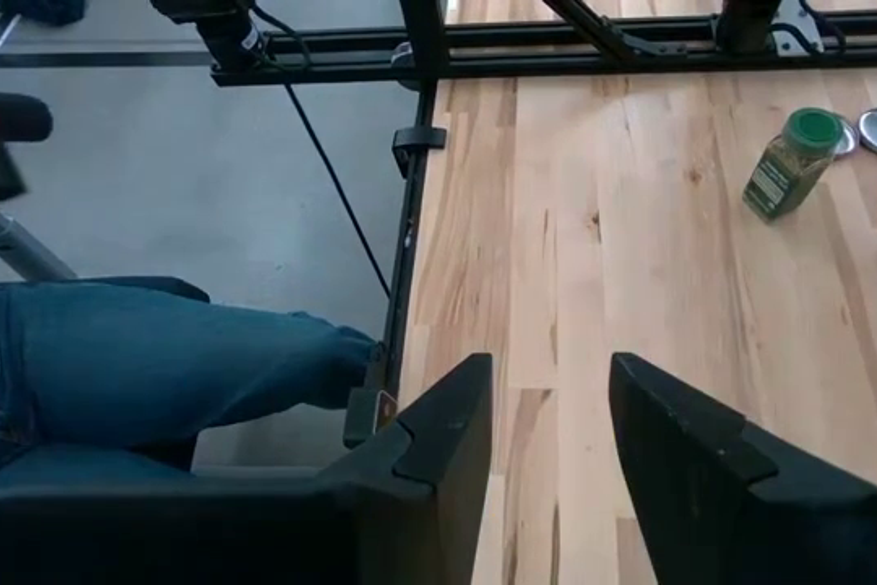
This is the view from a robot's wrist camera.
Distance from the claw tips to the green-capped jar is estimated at 431 millimetres.
